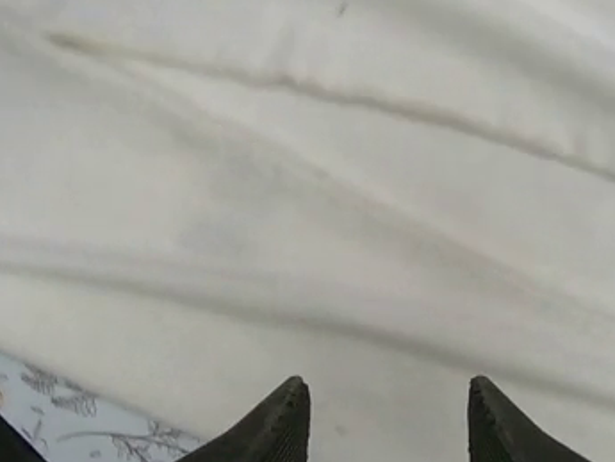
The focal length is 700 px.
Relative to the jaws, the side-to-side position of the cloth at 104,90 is 117mm to the left.
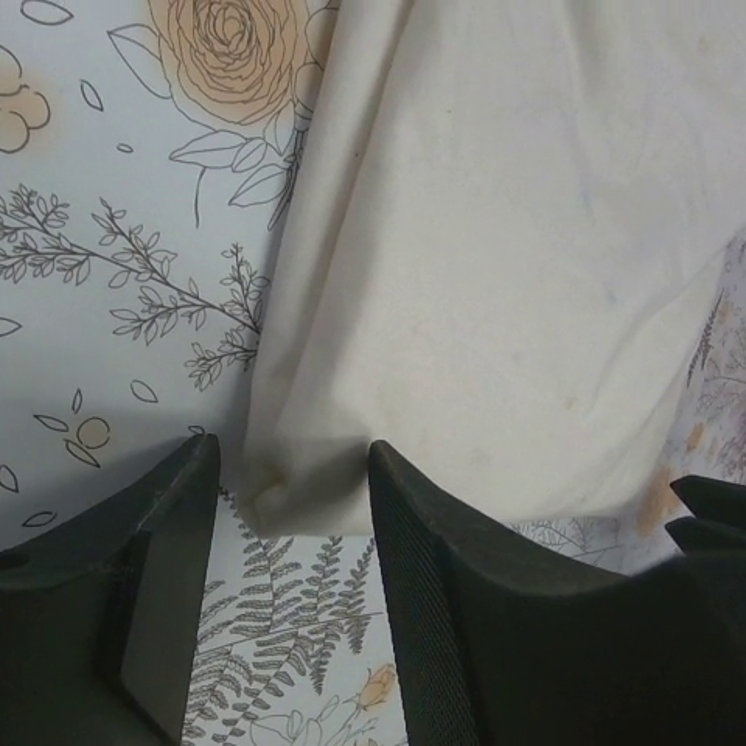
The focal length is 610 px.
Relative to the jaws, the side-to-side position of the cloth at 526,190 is 69mm to the right.
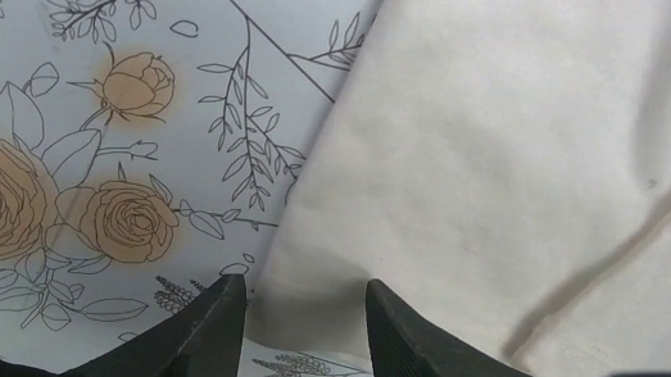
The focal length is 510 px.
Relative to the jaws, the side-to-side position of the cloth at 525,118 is 62mm to the right.
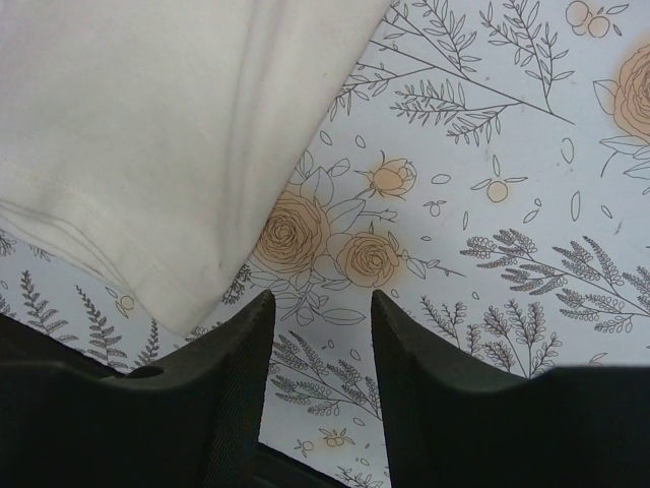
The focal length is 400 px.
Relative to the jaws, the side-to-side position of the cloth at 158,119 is 75mm to the left.
